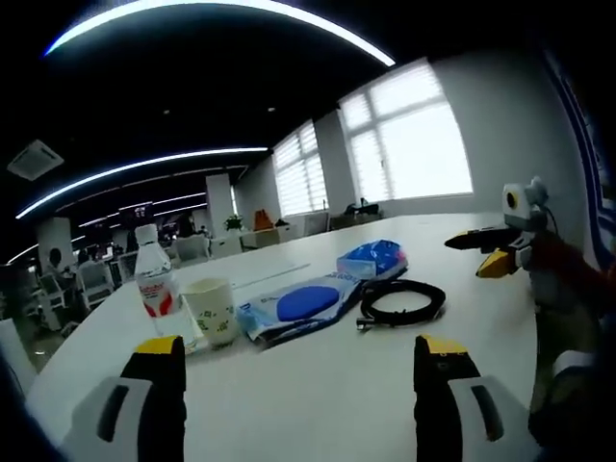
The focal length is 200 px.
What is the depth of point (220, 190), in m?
4.880
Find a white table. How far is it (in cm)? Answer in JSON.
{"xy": [318, 403], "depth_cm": 13.4}
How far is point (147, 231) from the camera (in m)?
0.208
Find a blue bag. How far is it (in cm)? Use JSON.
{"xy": [373, 258], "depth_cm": 36.3}
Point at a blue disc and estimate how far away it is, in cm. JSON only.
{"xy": [298, 306], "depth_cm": 30.5}
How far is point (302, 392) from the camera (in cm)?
15.1
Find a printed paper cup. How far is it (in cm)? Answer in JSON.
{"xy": [213, 310], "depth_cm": 23.4}
